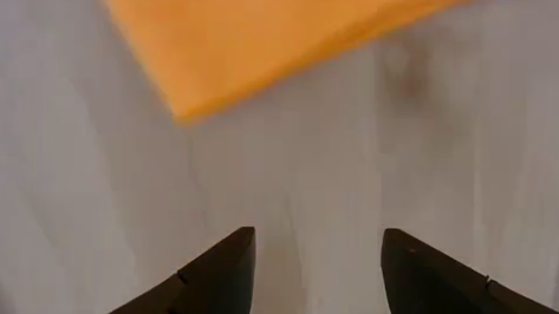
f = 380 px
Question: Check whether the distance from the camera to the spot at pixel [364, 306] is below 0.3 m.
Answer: yes

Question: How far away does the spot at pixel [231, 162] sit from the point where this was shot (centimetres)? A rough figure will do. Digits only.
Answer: 19

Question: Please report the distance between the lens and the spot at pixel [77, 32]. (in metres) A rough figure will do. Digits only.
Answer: 0.18

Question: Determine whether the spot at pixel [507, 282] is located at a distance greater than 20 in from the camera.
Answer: no

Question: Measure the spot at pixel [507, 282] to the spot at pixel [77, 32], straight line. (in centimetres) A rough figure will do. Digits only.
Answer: 25

